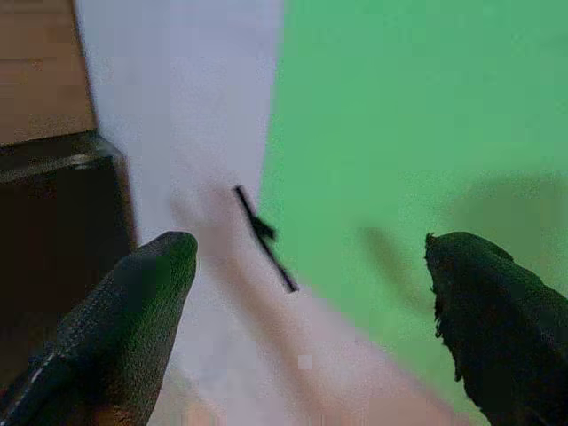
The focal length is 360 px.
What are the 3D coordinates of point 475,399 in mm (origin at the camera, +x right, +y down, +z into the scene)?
(42, 42, 78)

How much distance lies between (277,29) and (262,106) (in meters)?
0.066

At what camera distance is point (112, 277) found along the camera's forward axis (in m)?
0.071

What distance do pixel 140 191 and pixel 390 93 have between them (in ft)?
1.558

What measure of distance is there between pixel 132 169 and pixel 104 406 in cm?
57.1

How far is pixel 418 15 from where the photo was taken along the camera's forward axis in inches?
7.66

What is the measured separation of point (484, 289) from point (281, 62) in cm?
25.0

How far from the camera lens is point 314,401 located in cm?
42.8

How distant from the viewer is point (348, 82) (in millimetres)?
243

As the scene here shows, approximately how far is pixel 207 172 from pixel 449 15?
0.986 feet

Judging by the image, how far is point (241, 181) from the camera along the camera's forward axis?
0.379 m

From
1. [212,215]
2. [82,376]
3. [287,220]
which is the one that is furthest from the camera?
[212,215]

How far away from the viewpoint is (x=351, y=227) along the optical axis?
0.285 meters

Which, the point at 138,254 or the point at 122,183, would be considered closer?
the point at 138,254

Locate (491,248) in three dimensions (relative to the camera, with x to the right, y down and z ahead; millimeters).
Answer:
(51, 10, 88)

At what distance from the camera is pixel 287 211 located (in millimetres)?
343

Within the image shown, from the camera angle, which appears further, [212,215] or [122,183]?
[122,183]

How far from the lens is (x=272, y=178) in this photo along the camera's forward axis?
34.3cm

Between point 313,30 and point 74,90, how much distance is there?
0.460 meters

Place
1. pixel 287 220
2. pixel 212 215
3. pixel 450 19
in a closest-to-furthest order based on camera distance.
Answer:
pixel 450 19, pixel 287 220, pixel 212 215

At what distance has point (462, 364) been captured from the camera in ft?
0.273

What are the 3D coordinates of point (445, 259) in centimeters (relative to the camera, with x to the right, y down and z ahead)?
(4.1, 1.3, 9.2)

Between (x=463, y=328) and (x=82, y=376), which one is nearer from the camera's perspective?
(x=82, y=376)
